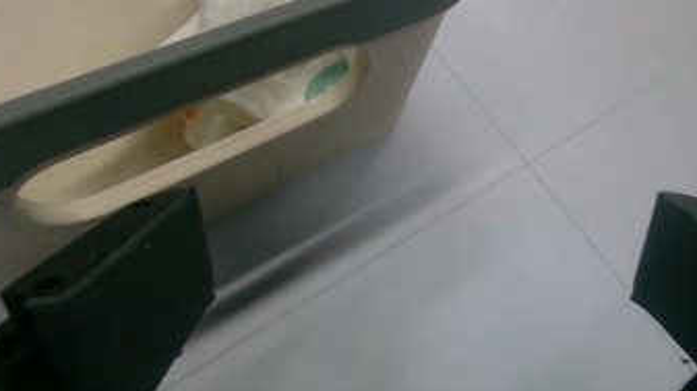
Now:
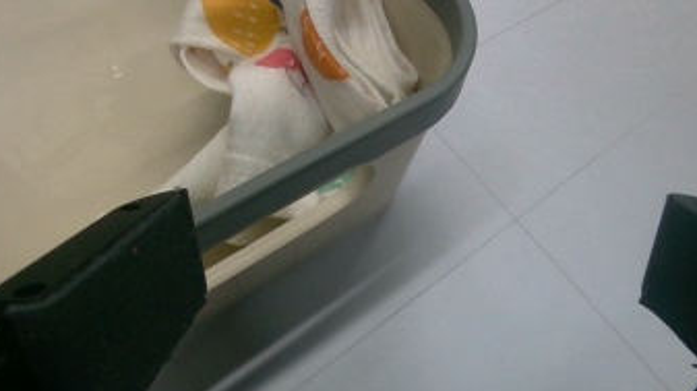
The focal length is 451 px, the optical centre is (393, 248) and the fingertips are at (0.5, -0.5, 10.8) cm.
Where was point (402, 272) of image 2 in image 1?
[399, 206]
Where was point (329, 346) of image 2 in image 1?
[312, 279]
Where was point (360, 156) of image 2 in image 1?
[349, 33]
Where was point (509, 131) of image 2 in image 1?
[526, 70]
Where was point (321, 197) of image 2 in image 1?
[308, 98]
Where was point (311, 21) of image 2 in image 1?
out of view
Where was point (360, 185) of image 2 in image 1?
[354, 83]
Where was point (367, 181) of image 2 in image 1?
[361, 78]
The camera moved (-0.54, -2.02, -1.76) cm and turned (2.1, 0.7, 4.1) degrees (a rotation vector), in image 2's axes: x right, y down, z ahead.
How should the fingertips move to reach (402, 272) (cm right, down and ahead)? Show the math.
Match in image 1: (399, 206)
Lens distortion: small
Without the rotation = (399, 206) rotated by (-2.1, -0.7, -4.1) degrees = (391, 222)
Parallax in y = 222 − 272 = -50 px
Pixels from centre = 222 − 248 = -26 px
Depth = (focal length × move down − pixels from centre × move ahead) ÷ parallax = (451 × (-2.02) − (-26) × (-1.76)) ÷ (-50) = (-911.02 − 45.76) ÷ (-50) = -956.78 ÷ (-50) = 19.1 cm
Right of the camera = (x − centre x) × depth ÷ focal length = (402 − 393) × 19.1 ÷ 451 = 0.4 cm
Down from the camera = (y − centre y) × depth ÷ focal length = (272 − 248) × 19.1 ÷ 451 = 1.0 cm
Offset = (right, down, depth) − fingertips = (0.4, 1.0, 19.1) − (0.5, -0.5, 10.8) = (-0.1, 1.5, 8.3) cm
Between the fingers? no
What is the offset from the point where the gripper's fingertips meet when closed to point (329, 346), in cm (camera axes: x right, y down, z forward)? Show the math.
Match in image 1: (312, 279)
Lens distortion: small
Without the rotation = (312, 279) rotated by (-2.1, -0.7, -4.1) degrees = (309, 302)
Parallax in y = 302 − 346 = -44 px
Pixels from centre = 302 − 248 = 54 px
Depth = (focal length × move down − pixels from centre × move ahead) ÷ parallax = (451 × (-2.02) − 54 × (-1.76)) ÷ (-44) = (-911.02 − (-95.04)) ÷ (-44) = -815.98 ÷ (-44) = 18.5 cm
Right of the camera = (x − centre x) × depth ÷ focal length = (329 − 393) × 18.5 ÷ 451 = -2.6 cm
Down from the camera = (y − centre y) × depth ÷ focal length = (346 − 248) × 18.5 ÷ 451 = 4.0 cm
Offset = (right, down, depth) − fingertips = (-2.6, 4.0, 18.5) − (0.5, -0.5, 10.8) = (-3.1, 4.5, 7.7) cm
Between the fingers? no
